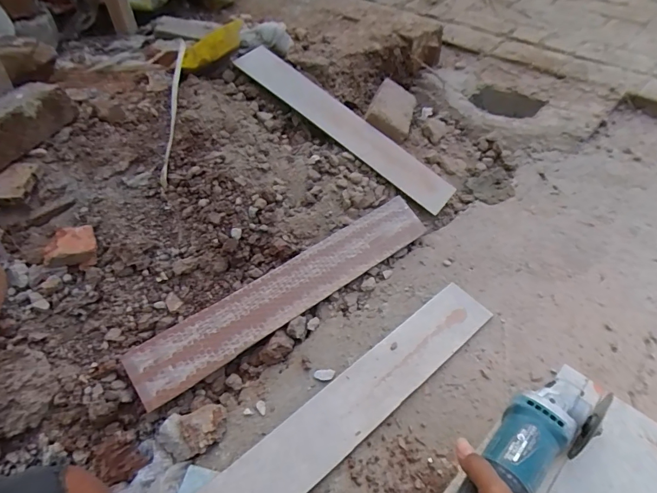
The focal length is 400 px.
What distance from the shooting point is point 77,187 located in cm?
72.2

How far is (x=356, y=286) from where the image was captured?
2.501 ft

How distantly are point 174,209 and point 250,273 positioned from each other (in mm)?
188

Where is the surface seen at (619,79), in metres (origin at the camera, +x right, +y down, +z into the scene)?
(0.818, -0.470, 1.119)

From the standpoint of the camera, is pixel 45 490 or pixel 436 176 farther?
pixel 436 176

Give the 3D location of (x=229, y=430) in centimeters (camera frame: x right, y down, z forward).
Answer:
(-15.3, 28.4, 61.5)

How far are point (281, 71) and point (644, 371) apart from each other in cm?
97.2

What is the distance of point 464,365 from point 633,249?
454 mm

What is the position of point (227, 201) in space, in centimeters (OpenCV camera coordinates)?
(-19.6, -8.8, 77.5)

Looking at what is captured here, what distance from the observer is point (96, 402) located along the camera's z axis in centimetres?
59.2

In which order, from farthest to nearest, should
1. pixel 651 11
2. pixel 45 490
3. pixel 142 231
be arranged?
1. pixel 651 11
2. pixel 142 231
3. pixel 45 490

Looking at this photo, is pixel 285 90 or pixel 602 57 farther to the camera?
pixel 602 57

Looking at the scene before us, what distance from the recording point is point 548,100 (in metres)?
1.13

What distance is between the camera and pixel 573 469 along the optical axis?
0.45m

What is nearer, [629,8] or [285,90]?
[285,90]

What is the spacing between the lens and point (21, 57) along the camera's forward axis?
90.3cm

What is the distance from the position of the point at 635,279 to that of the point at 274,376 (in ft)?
2.27

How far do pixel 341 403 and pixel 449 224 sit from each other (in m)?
0.46

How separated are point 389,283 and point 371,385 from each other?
0.21 metres

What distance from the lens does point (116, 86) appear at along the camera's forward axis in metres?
0.94

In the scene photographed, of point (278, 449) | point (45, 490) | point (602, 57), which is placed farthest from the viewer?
point (602, 57)

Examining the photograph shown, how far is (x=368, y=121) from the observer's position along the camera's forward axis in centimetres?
95.0

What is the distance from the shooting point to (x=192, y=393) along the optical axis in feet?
2.14
